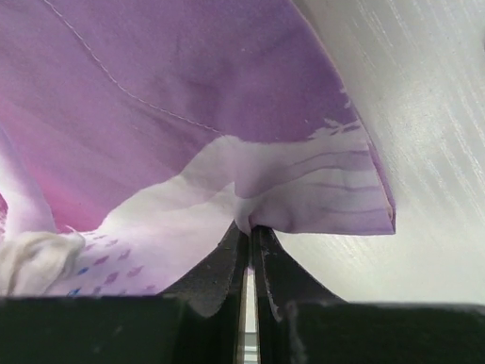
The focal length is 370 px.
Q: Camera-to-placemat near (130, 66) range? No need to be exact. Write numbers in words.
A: ten centimetres
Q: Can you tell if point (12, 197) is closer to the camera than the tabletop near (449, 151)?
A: no
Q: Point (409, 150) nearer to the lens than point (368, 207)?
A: yes
